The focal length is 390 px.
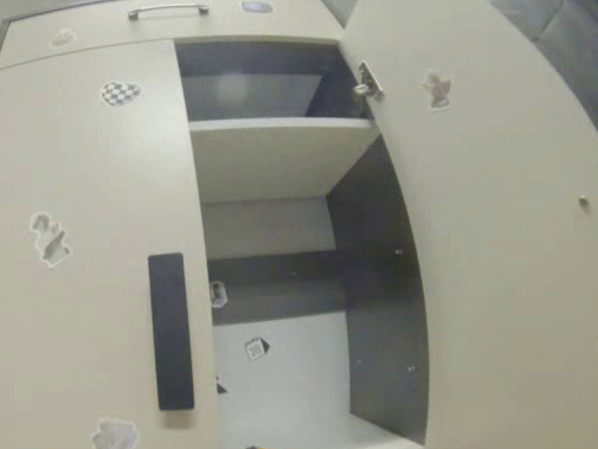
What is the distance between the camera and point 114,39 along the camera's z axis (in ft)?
1.463

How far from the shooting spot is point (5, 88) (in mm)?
377

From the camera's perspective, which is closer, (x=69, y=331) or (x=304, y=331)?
(x=69, y=331)

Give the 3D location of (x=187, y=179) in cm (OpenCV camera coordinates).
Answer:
(-11.3, -5.4, 38.1)

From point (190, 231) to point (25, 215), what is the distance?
0.596 feet

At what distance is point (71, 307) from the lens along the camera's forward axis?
30.3 cm

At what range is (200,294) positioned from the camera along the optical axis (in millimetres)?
343

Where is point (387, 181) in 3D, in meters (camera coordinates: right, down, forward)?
(0.130, -0.069, 0.530)

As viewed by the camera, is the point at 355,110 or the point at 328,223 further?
the point at 328,223

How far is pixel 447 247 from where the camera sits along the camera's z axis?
400 millimetres

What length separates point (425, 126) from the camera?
41.5cm

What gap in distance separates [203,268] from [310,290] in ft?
1.307

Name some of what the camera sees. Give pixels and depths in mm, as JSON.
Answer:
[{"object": "shelves", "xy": [277, 155], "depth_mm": 557}, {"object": "shoe cabinet", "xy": [147, 315], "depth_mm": 321}]

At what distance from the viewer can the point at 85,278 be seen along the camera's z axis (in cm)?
31.7

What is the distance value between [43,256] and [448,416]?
19.02 inches

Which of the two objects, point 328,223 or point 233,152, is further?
point 328,223

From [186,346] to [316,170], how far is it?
42.7 cm

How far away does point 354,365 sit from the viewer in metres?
0.648
